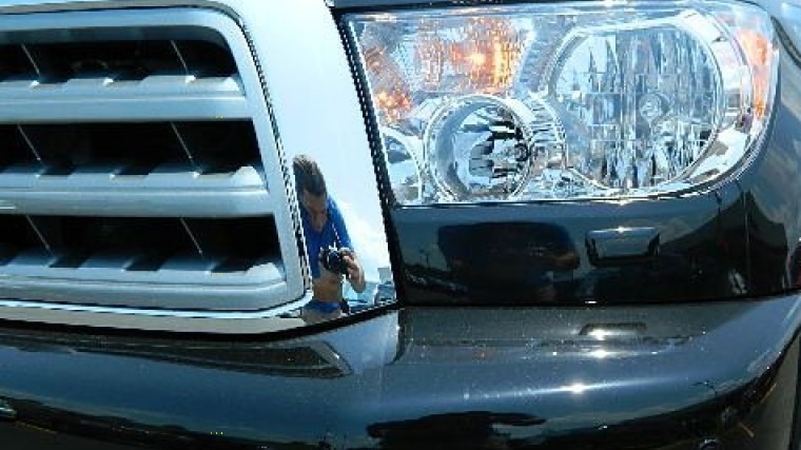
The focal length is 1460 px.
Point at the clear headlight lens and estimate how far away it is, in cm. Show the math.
Pixel: (568, 96)
Edges: (376, 105), (772, 86)
Apparent size = √((772 - 376)² + (105 - 86)²) = 396 px
Real size ≈ 38.2 cm
Depth = focal length · real size / apparent size = 1460 · 38.2 / 396 = 140.8 cm
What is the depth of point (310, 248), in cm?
138.0
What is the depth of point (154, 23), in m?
1.38
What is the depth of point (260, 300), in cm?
138.9
